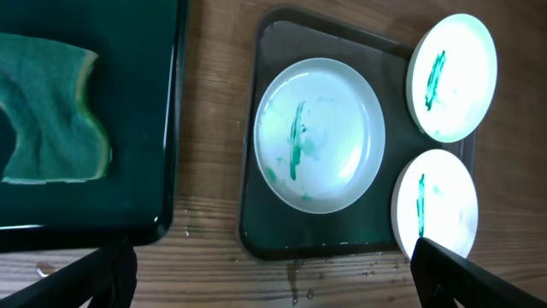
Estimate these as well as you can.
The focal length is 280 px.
From the camera's view, the hand is located, with respect to the tray at (284, 233), on the left.
Left/right direction to push the green sponge to the tray at (284, 233): right.
In image terms, the vertical direction the tray at (284, 233) must move to reach the green sponge is up.
the depth move for the green sponge to reach the tray at (284, 233), relative to the camera, is farther
